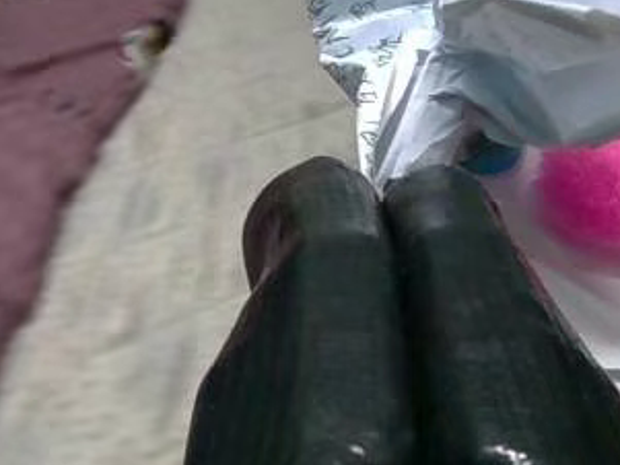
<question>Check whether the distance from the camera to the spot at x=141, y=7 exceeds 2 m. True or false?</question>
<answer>False.</answer>
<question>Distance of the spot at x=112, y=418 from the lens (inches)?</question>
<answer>Depth: 21.6 in.</answer>
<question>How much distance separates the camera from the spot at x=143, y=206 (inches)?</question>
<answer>Depth: 28.6 in.</answer>
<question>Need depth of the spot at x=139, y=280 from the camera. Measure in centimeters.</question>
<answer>I'd estimate 65.4 cm.</answer>
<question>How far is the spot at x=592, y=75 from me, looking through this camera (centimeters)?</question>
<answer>Around 10.6 cm.</answer>
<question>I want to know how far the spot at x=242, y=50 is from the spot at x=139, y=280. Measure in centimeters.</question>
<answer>Approximately 42.9 cm.</answer>
